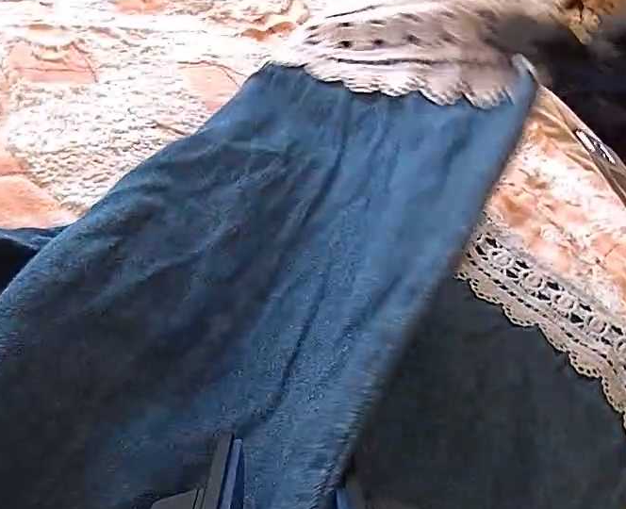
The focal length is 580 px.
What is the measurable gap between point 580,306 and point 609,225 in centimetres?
16.6

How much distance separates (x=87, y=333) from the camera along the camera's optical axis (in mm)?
140

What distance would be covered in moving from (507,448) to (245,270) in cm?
10.8

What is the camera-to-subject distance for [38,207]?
0.188 meters

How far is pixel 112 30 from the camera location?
0.309 meters

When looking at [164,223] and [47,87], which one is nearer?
[164,223]

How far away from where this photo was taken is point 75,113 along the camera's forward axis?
0.772 ft

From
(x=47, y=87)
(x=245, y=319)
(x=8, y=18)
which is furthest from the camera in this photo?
(x=8, y=18)

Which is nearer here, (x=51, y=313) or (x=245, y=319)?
(x=51, y=313)

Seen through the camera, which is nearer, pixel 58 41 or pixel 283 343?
pixel 283 343

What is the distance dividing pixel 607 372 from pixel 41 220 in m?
0.241

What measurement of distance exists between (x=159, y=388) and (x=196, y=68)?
0.732ft

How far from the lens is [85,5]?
322mm

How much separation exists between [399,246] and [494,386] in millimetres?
71

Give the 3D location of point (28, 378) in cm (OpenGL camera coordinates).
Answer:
(-6.8, -2.8, -12.4)

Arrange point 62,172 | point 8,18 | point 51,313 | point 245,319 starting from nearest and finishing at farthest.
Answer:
point 51,313 < point 245,319 < point 62,172 < point 8,18

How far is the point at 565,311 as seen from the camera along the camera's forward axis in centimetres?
26.1

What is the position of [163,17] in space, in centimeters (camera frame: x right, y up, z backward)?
(-9.5, 15.8, -35.1)

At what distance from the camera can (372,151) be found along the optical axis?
0.223 meters

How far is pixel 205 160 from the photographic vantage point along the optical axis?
7.78 inches

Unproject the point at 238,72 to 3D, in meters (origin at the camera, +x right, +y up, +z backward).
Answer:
(-0.042, 0.108, -0.328)

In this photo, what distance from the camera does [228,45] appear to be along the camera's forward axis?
1.143 feet

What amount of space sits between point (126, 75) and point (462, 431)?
230 millimetres
